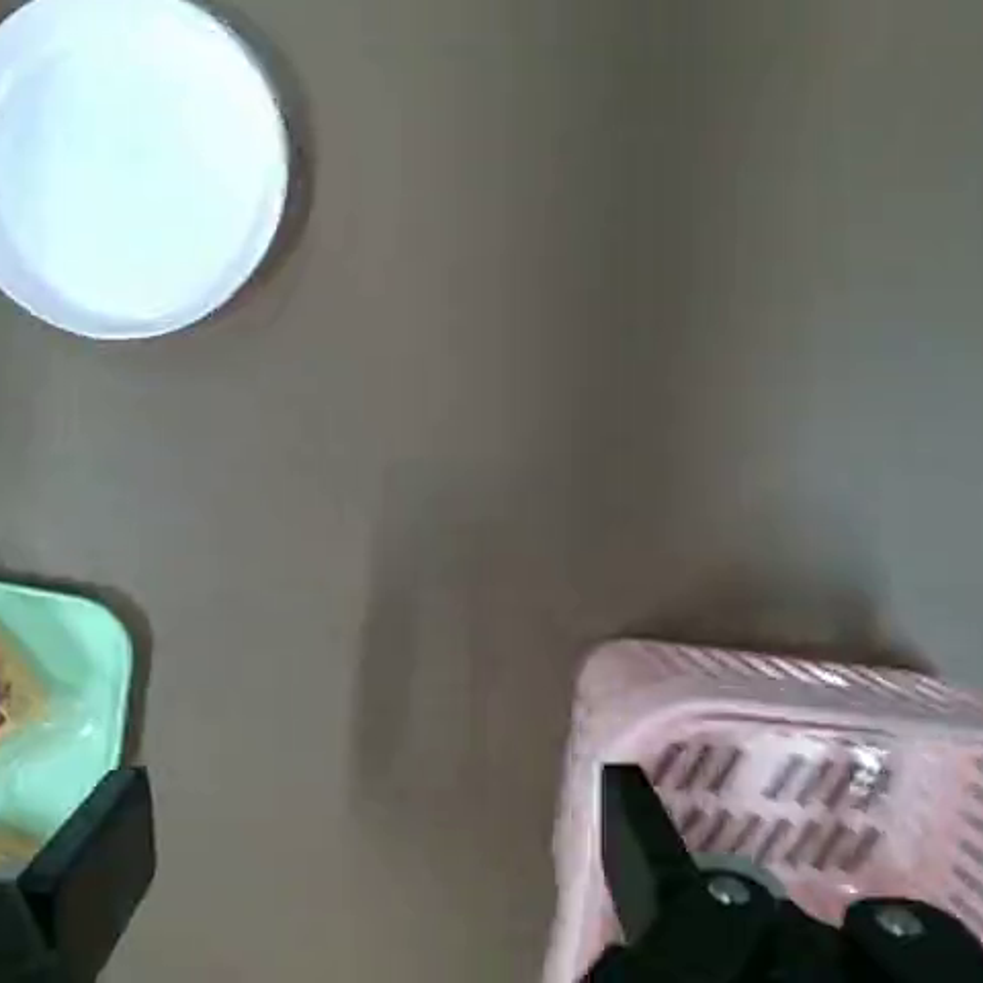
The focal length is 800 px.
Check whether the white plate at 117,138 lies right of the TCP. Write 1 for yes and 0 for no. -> 0
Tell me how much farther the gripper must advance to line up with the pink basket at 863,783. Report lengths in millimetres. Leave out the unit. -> 309
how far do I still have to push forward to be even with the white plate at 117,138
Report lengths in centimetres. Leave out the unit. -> 30.5
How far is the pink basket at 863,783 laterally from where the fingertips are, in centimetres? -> right 27.4
